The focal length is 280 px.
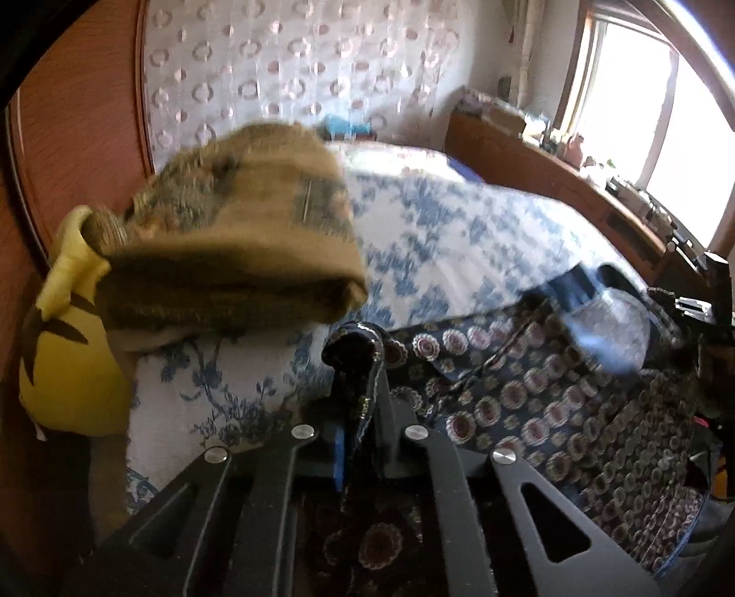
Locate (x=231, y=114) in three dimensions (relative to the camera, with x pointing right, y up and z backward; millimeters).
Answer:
(-848, 1283, -1409)

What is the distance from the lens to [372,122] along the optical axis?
1741 millimetres

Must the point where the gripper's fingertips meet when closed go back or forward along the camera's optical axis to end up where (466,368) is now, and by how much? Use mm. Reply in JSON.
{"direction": "forward", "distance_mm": 29}

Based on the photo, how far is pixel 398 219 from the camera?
0.267 metres

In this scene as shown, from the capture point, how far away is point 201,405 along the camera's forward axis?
122 millimetres

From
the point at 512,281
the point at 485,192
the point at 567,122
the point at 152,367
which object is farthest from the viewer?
the point at 567,122

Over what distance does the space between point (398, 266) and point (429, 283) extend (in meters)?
0.027

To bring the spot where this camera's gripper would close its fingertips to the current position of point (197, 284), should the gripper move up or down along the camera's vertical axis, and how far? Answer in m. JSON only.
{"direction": "up", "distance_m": 0.047}

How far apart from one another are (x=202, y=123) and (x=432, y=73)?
1.665 m

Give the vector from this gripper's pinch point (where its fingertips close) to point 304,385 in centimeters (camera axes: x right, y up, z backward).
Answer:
(-2.8, -0.4, -1.0)

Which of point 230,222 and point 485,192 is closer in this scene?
point 230,222

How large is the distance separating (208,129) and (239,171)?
6.136 feet

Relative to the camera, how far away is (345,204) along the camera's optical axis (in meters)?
0.181

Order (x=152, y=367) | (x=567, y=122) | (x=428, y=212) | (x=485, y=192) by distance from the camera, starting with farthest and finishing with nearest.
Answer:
(x=567, y=122)
(x=485, y=192)
(x=428, y=212)
(x=152, y=367)

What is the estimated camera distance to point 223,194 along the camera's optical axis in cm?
18.4

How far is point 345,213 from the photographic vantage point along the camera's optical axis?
17.1 cm

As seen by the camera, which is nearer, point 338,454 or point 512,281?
point 338,454

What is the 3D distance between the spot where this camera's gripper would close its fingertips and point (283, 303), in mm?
54

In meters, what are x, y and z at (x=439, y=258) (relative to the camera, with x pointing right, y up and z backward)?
(0.067, 0.043, -0.232)

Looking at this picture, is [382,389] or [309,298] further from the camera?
[309,298]

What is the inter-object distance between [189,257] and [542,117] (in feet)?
7.591

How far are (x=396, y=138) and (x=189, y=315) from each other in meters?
2.213

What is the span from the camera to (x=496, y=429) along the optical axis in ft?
0.446

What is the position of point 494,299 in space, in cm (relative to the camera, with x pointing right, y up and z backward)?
(10.7, 0.8, -21.0)

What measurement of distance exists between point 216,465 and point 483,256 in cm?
26.0

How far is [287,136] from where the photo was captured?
27.6 centimetres

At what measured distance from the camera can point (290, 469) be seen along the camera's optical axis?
0.063 metres
